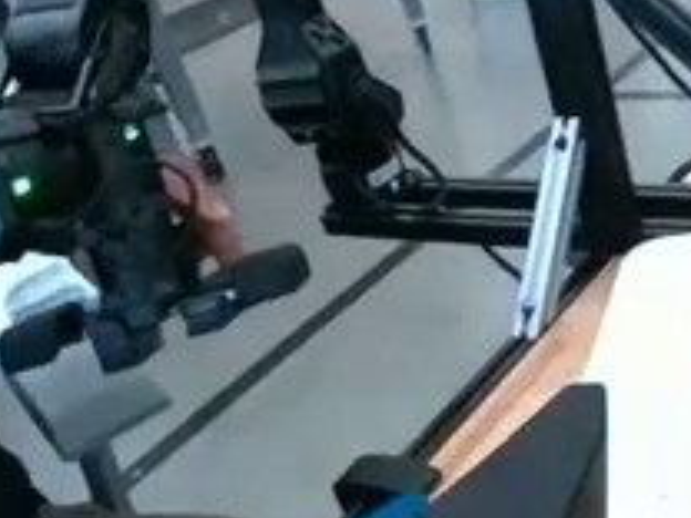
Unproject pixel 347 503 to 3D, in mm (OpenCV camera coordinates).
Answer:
(4, 136, 620)

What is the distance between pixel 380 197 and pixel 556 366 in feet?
0.958

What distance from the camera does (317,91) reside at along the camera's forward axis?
2.804ft

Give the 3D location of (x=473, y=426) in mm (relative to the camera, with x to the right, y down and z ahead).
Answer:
(76, 98, 633)

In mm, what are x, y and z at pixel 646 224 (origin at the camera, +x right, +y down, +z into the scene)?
(217, -25, 760)

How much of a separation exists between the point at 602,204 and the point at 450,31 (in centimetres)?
352.6

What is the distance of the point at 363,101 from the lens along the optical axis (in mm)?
885

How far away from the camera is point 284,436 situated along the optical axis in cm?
224.3

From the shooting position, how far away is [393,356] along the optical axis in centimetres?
237.2

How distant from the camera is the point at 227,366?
2.588 metres

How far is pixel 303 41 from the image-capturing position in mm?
835

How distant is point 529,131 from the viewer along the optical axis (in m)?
3.041

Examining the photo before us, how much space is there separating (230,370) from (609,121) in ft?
6.327

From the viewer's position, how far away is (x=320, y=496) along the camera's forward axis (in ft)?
6.618

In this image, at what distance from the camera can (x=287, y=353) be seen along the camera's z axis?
2534mm
